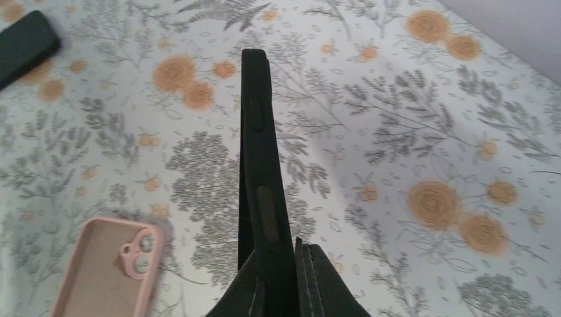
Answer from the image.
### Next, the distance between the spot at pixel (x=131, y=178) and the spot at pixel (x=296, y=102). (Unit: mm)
approximately 173 millimetres

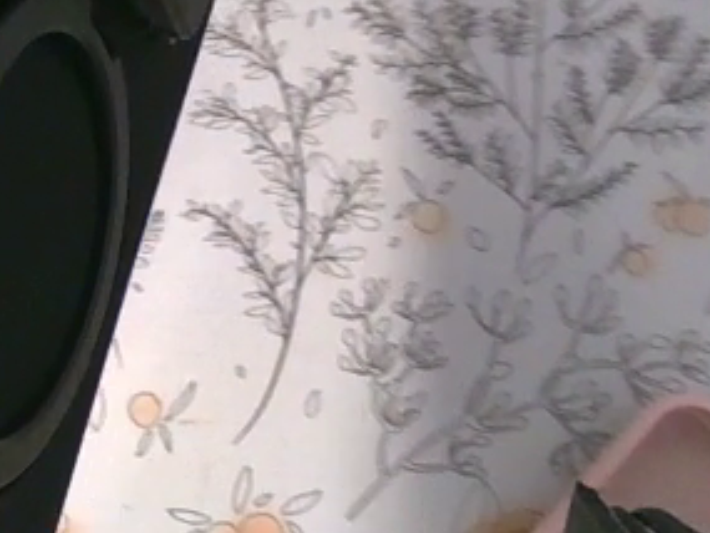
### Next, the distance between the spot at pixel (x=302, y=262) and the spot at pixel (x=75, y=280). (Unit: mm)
approximately 152 millimetres

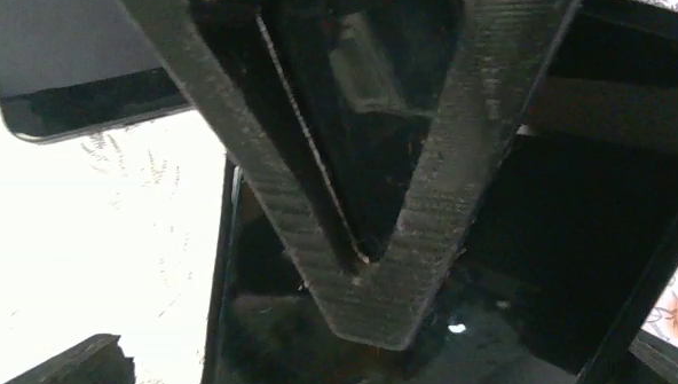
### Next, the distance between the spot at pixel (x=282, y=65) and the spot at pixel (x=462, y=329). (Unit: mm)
approximately 57 millimetres

